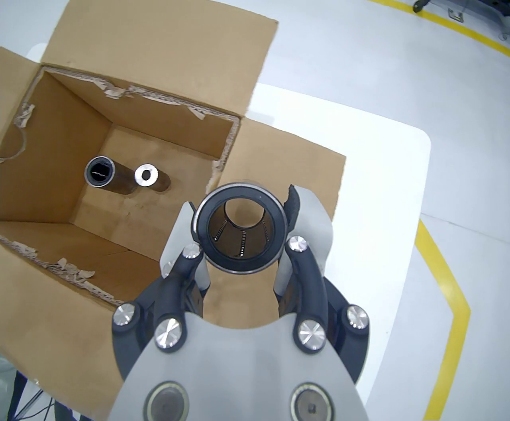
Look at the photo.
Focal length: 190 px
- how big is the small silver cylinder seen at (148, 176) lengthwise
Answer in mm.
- 60 millimetres
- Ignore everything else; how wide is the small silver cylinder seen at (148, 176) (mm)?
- 34 millimetres
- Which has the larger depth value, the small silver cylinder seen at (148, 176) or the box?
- the small silver cylinder
